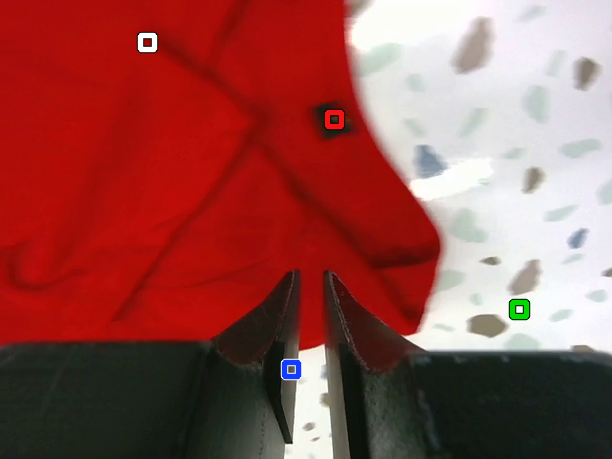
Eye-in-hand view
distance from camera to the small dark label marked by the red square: 171 millimeters.
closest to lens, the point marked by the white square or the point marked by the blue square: The point marked by the blue square.
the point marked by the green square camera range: 206 millimeters.
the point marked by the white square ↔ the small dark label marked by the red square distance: 91 millimeters.
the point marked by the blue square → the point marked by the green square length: 156 millimeters.
